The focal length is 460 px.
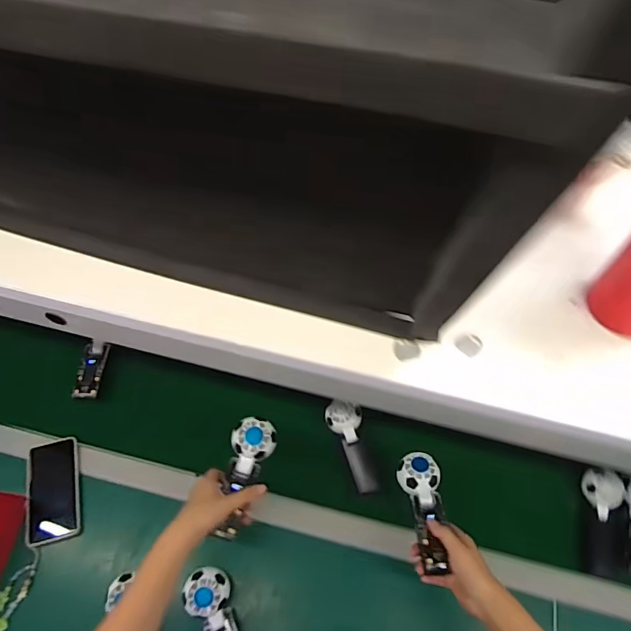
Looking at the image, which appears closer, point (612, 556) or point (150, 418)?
point (612, 556)

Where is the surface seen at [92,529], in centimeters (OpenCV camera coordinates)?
(-36.1, 35.1, 75.9)

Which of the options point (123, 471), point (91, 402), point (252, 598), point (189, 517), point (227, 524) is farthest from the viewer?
point (91, 402)

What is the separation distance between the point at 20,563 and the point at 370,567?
560 mm

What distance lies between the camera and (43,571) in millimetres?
716

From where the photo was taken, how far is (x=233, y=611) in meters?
0.669

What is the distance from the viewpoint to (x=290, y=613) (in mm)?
680

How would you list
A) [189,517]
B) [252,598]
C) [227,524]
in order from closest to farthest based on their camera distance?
[189,517] → [227,524] → [252,598]

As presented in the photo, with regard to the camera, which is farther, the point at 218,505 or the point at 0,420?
the point at 0,420

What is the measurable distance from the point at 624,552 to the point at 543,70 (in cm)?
91.7

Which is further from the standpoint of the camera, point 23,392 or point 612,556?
point 23,392

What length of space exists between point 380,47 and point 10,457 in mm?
1006

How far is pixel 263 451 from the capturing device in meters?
0.683

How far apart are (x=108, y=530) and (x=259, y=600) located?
0.273 meters

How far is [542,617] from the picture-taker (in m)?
0.690

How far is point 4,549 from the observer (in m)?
0.726

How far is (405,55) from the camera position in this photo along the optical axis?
0.078 meters

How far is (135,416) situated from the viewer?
0.953 meters

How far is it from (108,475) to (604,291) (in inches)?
31.65

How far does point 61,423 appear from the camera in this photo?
0.899 meters

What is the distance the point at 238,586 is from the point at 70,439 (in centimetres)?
37.8

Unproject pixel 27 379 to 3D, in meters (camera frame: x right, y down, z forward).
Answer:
(-0.510, 0.117, 0.854)

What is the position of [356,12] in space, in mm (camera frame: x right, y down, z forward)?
(7, -50, 78)
